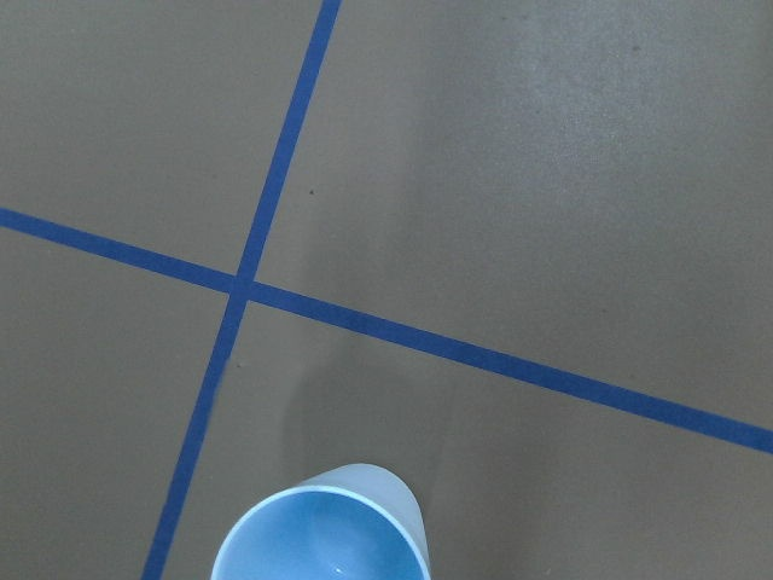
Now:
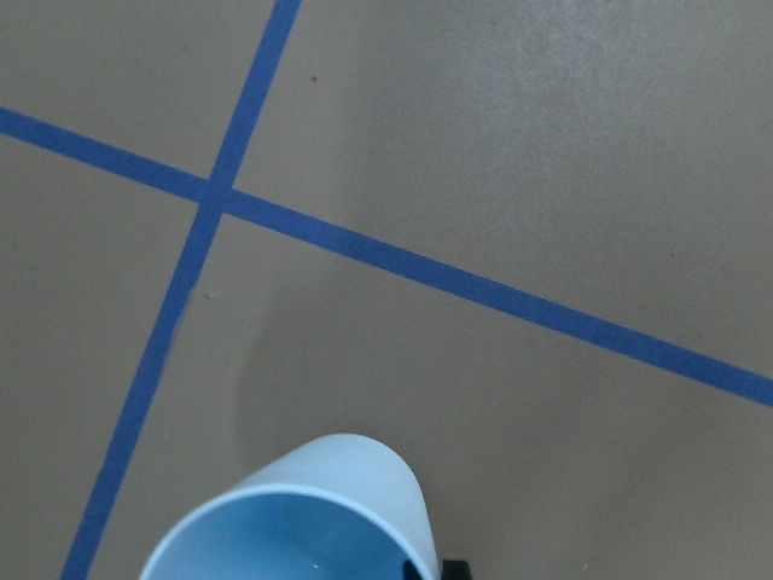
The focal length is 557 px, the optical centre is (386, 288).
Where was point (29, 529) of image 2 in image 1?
[113, 555]
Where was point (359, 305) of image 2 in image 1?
[355, 366]
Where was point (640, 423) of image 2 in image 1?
[588, 451]
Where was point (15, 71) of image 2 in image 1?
[90, 203]
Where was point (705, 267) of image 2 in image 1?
[632, 319]
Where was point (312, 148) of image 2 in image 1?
[312, 245]
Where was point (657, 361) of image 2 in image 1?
[598, 399]
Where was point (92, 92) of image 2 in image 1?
[147, 214]
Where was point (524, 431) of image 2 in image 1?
[493, 462]
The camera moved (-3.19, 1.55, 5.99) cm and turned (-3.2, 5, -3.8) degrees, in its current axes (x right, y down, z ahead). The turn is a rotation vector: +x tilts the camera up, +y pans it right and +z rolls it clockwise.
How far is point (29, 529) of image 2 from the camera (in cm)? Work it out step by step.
In image 1: (113, 555)
Lens distortion: small
Corrected for the turn = (113, 555) rotated by (3.2, -5, 3.8) degrees = (41, 509)
Parallax in y = 509 - 529 = -20 px
Pixels from centre = 509 - 288 = 221 px
Depth = (focal length * move down - pixels from centre * move ahead) / parallax = (557 * 1.55 - 221 * 5.99) / (-20) = (863.35 - 1323.79) / (-20) = -460.44 / (-20) = 23.0 cm
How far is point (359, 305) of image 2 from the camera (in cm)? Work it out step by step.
In image 1: (355, 366)
Lens distortion: small
Corrected for the turn = (355, 366) rotated by (3.2, -5, 3.8) degrees = (302, 331)
Parallax in x = 302 - 359 = -57 px
Pixels from centre = 302 - 386 = -84 px
Depth = (focal length * move right - pixels from centre * move ahead) / parallax = (557 * (-3.19) - (-84) * 5.99) / (-57) = (-1776.83 - (-503.16)) / (-57) = -1273.67 / (-57) = 22.3 cm
